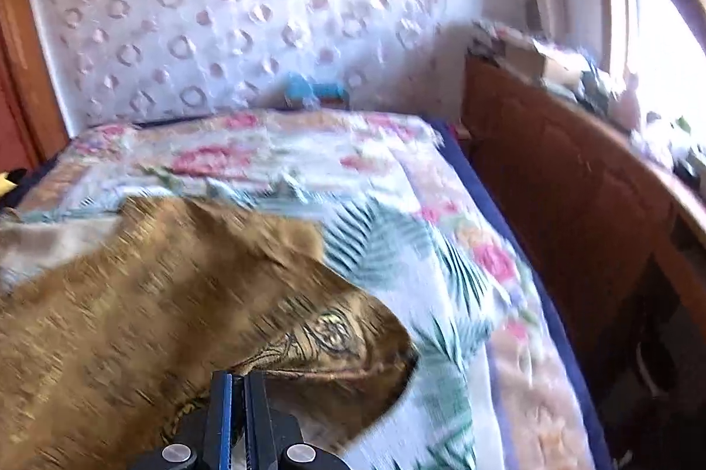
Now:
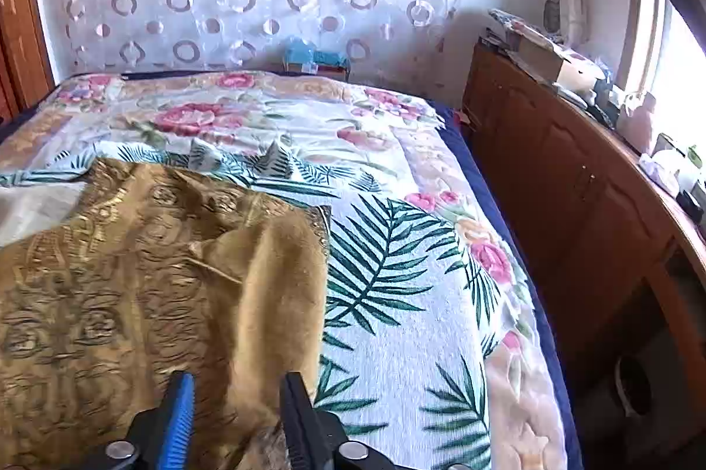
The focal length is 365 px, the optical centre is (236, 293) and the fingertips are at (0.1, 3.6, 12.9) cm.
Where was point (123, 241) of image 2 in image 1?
[154, 258]
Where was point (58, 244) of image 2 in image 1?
[101, 262]
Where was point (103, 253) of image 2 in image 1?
[138, 269]
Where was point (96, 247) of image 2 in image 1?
[133, 264]
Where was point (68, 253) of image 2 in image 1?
[110, 269]
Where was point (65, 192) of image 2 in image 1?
[102, 224]
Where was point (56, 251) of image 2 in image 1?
[100, 267]
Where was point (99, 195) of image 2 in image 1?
[132, 224]
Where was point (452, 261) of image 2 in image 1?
[425, 252]
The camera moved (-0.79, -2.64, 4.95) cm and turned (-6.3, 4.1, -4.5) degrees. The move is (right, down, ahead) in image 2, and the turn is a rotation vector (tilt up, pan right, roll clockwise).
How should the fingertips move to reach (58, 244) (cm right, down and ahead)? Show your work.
Same point in image 1: (101, 262)
Lens distortion: too large to triangulate
Depth by eye: about 18.0 cm
Right of the camera: about -9.7 cm
Down from the camera: about -2.7 cm
Offset = (right, down, depth) - fingertips = (-9.7, -2.7, 18.0) - (0.1, 3.6, 12.9) = (-9.8, -6.3, 5.1) cm
Between the fingers? no
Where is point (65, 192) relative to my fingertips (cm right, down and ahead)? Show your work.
Same point in image 1: (102, 224)
Lens distortion: too large to triangulate
Depth by eye: about 20.6 cm
Right of the camera: about -10.8 cm
Down from the camera: about -6.4 cm
Offset = (right, down, depth) - fingertips = (-10.8, -6.4, 20.6) - (0.1, 3.6, 12.9) = (-10.9, -10.0, 7.7) cm
Between the fingers? no
